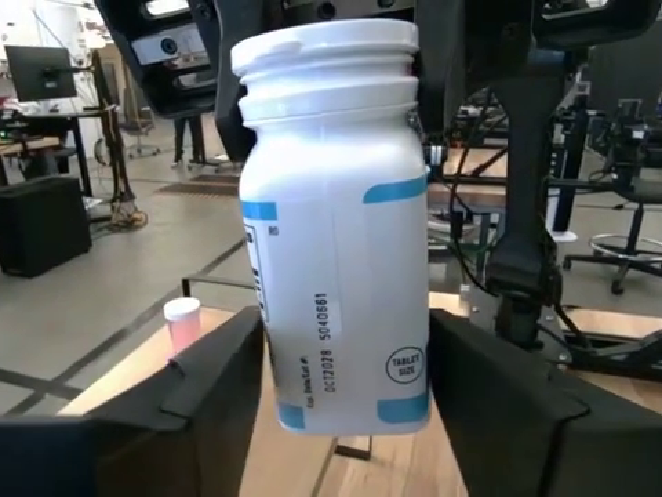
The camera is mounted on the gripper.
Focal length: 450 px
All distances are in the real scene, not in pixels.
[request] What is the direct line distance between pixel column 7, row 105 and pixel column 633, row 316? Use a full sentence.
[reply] A string stretched from pixel column 7, row 105 to pixel column 633, row 316 would measure 420.3 centimetres.
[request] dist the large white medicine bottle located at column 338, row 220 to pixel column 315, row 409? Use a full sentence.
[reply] Pixel column 315, row 409 lies at a distance from the large white medicine bottle located at column 338, row 220 of about 4.4 centimetres.
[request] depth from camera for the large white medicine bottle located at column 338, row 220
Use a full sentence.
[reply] The distance between the camera and the large white medicine bottle located at column 338, row 220 comes out to 8.5 centimetres.
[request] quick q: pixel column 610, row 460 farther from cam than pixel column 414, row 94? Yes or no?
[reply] No.
